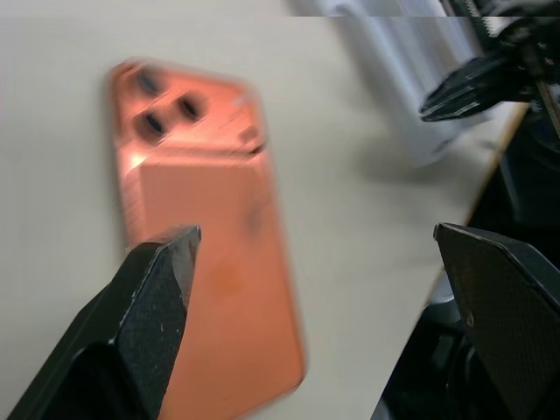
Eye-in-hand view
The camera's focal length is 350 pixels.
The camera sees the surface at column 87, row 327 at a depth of 5.8 cm.
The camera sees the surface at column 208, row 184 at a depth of 15.8 cm.
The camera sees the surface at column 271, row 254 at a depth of 16.8 cm.
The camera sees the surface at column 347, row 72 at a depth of 24.1 cm.
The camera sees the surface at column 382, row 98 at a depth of 26.0 cm.
